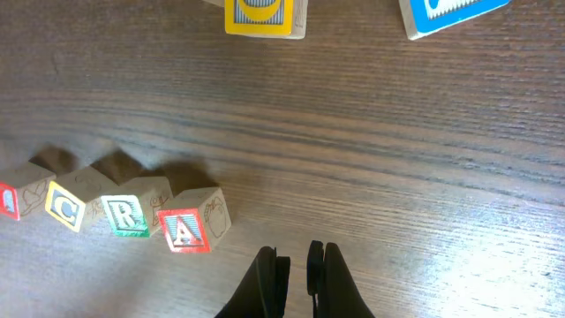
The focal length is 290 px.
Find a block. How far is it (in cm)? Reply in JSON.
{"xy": [195, 220], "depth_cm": 16.7}
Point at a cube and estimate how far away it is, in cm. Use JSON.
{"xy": [132, 203], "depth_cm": 17.6}
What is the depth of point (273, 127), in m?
0.168
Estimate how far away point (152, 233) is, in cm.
18.2
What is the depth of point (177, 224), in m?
0.171
